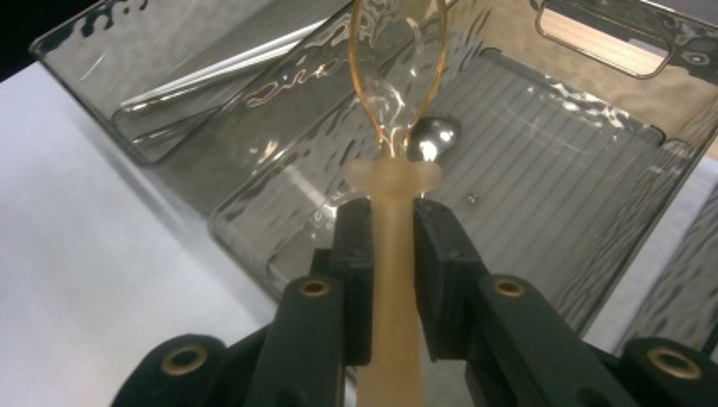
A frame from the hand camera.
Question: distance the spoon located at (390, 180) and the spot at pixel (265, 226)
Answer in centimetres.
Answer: 18.7

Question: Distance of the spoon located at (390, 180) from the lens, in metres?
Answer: 0.081

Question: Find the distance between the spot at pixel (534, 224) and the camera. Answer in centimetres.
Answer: 23.6

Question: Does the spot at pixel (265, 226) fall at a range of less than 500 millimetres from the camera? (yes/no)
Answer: yes

